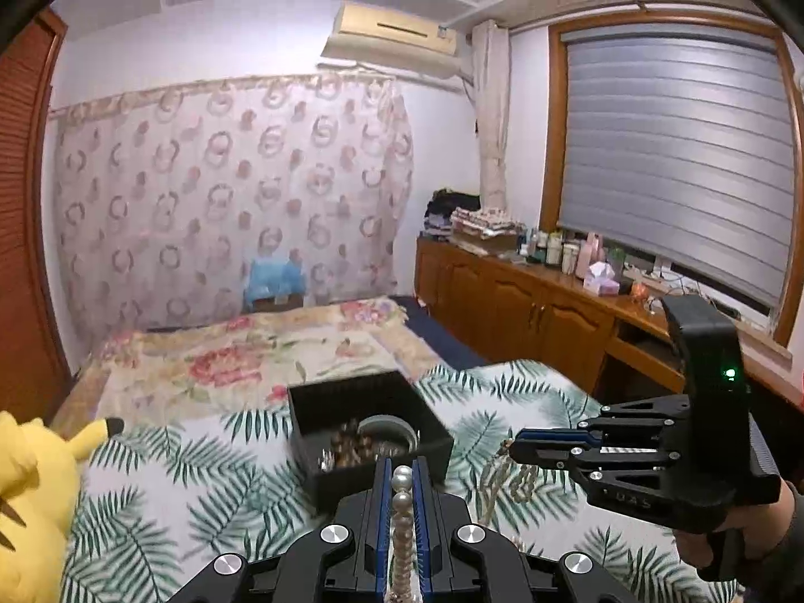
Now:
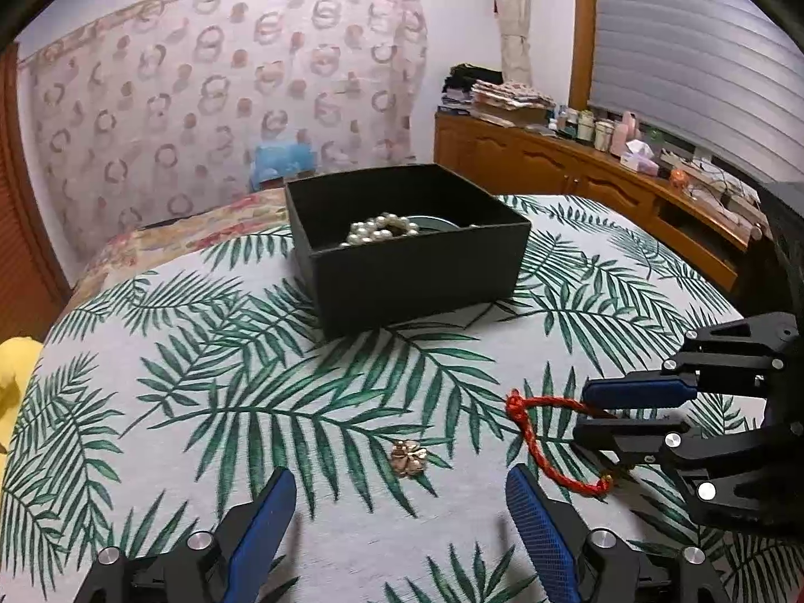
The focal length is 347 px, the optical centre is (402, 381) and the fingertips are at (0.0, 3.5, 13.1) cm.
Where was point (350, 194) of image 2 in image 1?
[335, 396]
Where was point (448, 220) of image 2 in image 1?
[406, 423]
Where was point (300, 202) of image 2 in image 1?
[297, 403]
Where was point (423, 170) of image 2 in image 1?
[391, 379]
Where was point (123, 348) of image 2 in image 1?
[169, 492]
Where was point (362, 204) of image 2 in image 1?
[345, 403]
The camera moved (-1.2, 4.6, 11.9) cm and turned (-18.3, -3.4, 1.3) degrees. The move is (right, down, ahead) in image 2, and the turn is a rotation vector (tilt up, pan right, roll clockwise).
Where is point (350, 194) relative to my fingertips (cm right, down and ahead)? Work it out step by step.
Same point in image 1: (335, 396)
Lens distortion: too large to triangulate
Depth by eye ~ 23.9 cm
Right of the camera ~ -4.1 cm
Down from the camera ~ -14.5 cm
From the fingertips = (right, down, depth) - fingertips = (-4.1, -14.5, 23.9) - (0.0, 3.5, 13.1) = (-4.1, -18.0, 10.8) cm
Is that point where the fingertips would close? no
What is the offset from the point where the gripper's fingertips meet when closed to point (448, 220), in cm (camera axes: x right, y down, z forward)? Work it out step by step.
Same point in image 1: (406, 423)
Lens distortion: too large to triangulate
Depth by eye ~ 25.8 cm
Right of the camera ~ 3.7 cm
Down from the camera ~ -13.0 cm
From the fingertips = (right, down, depth) - fingertips = (3.7, -13.0, 25.8) - (0.0, 3.5, 13.1) = (3.7, -16.5, 12.7) cm
Is that point where the fingertips would close? no
